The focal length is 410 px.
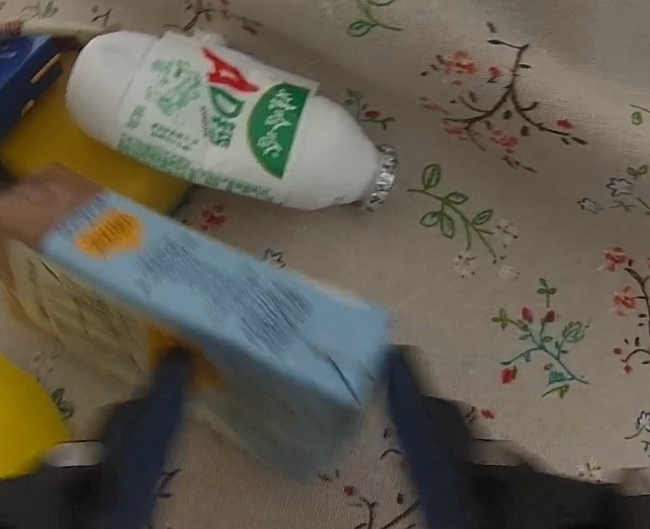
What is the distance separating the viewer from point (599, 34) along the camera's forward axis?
109mm

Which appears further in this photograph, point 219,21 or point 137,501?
point 219,21

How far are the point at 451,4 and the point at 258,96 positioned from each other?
0.065 meters

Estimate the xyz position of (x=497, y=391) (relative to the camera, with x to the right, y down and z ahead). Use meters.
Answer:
(0.057, 0.042, 0.145)

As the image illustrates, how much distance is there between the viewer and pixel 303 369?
89 mm

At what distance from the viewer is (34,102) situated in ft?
0.475

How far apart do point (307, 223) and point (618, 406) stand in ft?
0.435

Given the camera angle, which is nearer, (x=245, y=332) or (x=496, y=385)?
(x=245, y=332)

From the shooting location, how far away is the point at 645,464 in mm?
133

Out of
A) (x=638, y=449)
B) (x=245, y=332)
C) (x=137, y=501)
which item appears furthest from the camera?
(x=638, y=449)

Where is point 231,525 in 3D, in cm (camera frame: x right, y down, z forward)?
(-2.7, 8.1, 12.7)

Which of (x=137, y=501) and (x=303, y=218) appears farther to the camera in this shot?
(x=303, y=218)

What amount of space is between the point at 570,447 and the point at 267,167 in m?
0.137

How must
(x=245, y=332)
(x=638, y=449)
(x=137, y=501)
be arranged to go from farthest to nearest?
(x=638, y=449) > (x=245, y=332) > (x=137, y=501)

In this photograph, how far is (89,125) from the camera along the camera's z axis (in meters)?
0.128

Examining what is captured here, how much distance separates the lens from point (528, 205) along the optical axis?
158mm

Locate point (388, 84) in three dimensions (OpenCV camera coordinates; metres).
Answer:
(0.021, -0.057, 0.142)

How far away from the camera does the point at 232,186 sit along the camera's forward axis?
0.139 metres

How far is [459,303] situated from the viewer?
0.155 metres

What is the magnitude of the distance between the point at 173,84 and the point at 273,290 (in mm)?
75

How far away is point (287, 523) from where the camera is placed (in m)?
0.129

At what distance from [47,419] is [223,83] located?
120mm

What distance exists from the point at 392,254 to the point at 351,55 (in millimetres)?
68
